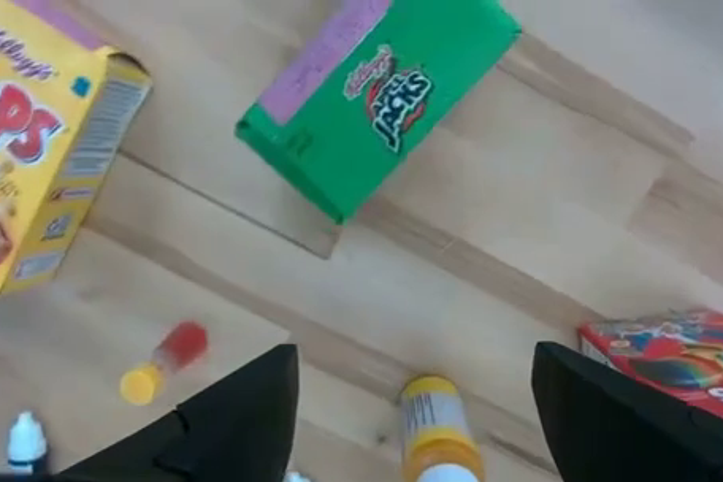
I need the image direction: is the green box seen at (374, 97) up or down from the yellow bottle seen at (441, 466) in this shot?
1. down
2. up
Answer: 2
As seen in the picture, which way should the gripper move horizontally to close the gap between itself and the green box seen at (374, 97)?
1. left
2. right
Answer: 1
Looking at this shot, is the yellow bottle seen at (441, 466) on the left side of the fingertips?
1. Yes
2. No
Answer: 2
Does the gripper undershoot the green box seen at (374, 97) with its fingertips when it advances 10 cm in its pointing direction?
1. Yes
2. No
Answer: 2
